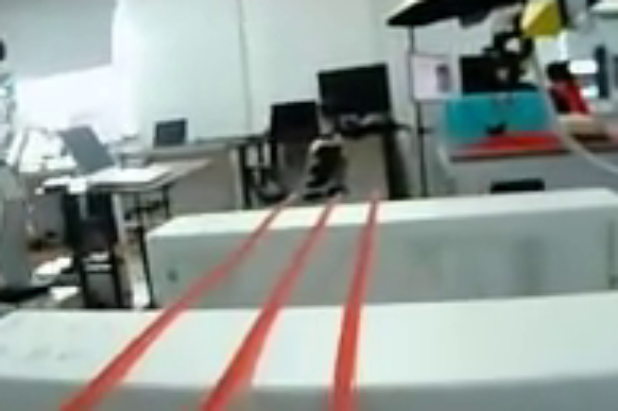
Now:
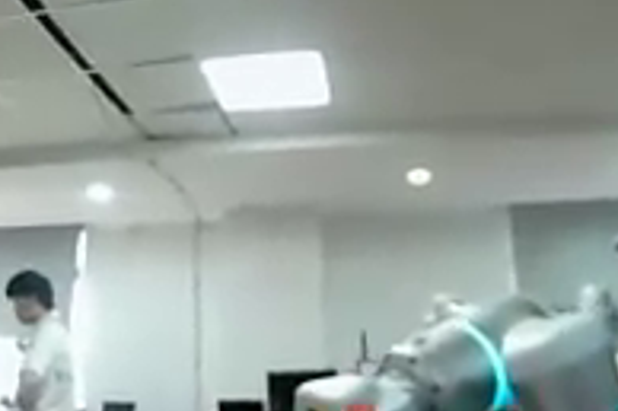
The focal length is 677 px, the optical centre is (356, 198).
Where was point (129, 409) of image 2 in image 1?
[181, 126]
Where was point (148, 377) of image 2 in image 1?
[197, 93]
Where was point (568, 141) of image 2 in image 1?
out of view
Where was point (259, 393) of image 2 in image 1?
[311, 93]
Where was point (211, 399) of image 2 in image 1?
[263, 106]
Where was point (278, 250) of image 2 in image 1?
out of view
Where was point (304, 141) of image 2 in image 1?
out of view
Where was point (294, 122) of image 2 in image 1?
out of view
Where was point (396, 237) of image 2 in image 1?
out of view
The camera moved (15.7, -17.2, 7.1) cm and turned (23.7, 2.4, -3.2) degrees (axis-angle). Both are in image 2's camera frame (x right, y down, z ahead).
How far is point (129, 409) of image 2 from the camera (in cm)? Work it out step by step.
Same point in image 1: (181, 126)
Lens distortion: too large to triangulate
Estimated depth ≈ 491.6 cm
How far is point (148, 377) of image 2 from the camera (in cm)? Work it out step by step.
Same point in image 1: (197, 93)
Lens distortion: too large to triangulate
Estimated depth ≈ 500.1 cm
